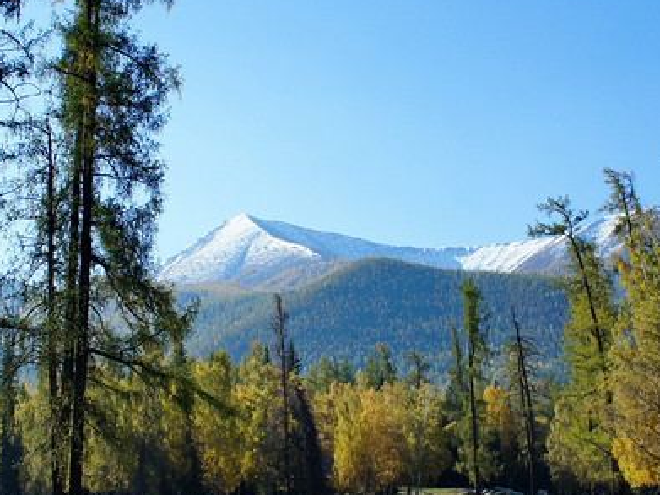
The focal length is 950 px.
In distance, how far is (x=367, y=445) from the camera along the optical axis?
258 feet

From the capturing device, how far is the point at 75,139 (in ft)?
75.8

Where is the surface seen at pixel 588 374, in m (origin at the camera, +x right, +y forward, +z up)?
(13.13, 47.94, -6.50)

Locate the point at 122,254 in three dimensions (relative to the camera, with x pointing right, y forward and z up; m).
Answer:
(-4.98, 23.00, -0.20)

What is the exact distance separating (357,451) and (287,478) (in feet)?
20.2

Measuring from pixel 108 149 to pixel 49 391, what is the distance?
5991 mm

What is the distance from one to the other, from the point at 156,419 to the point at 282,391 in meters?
51.8

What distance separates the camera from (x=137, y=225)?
23293 mm

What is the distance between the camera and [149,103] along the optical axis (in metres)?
23.6

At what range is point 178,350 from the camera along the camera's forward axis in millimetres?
23233

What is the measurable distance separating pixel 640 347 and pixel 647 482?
22.5ft

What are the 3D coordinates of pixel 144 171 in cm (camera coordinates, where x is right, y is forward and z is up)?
(-452, 2347, 180)

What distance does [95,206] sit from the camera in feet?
75.6

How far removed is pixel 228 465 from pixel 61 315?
55995 millimetres

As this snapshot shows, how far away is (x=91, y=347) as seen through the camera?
71.7ft

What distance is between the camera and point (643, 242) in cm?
4505

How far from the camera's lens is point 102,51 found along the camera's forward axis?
23.5 meters
